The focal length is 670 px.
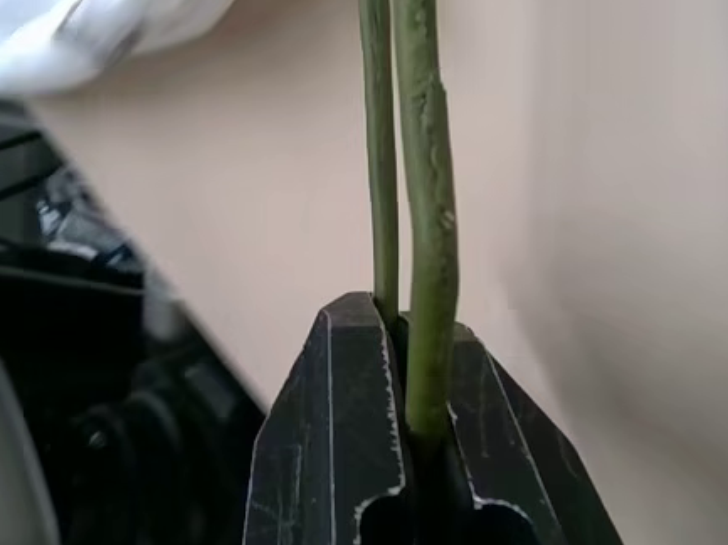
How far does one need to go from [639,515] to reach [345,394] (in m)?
0.064

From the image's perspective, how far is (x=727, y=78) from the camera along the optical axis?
0.096 m

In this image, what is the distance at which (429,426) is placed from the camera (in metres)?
0.065

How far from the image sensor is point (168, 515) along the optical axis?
27.3cm

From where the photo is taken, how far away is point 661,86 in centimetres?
10.2

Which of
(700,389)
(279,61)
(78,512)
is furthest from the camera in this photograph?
(78,512)

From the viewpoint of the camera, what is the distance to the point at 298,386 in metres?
0.070

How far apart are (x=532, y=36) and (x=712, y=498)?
0.079 metres

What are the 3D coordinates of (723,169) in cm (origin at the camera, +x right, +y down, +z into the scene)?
(5.1, -1.5, 9.6)

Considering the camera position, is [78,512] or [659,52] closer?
[659,52]

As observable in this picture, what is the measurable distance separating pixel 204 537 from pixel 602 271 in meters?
0.228

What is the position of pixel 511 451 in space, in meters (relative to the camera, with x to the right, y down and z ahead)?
(0.014, 0.017, 0.064)

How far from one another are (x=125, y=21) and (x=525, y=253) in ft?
0.376

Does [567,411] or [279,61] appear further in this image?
[279,61]

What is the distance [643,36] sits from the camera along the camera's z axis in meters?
0.104

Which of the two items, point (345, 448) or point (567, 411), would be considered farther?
point (567, 411)

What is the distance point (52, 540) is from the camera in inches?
8.81

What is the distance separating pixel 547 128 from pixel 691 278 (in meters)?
0.035

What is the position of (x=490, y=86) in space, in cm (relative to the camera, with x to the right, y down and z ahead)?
(2.3, -3.4, 12.3)

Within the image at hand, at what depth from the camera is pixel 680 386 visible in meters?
0.100

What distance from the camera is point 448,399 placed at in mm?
68

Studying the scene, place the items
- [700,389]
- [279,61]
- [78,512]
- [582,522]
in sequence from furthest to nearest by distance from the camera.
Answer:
[78,512]
[279,61]
[700,389]
[582,522]

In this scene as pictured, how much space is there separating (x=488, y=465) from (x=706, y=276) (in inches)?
2.16
